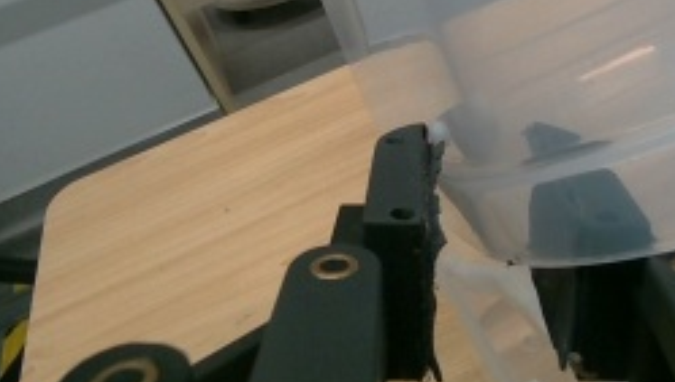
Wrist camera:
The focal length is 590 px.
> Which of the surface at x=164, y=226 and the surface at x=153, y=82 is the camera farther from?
surface at x=153, y=82
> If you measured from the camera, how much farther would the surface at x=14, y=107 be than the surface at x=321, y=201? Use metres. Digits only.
1.01
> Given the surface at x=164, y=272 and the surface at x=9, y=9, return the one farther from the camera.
surface at x=9, y=9
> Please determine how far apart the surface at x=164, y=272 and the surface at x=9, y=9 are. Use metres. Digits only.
1.13
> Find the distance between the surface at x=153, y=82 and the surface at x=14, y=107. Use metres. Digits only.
0.29
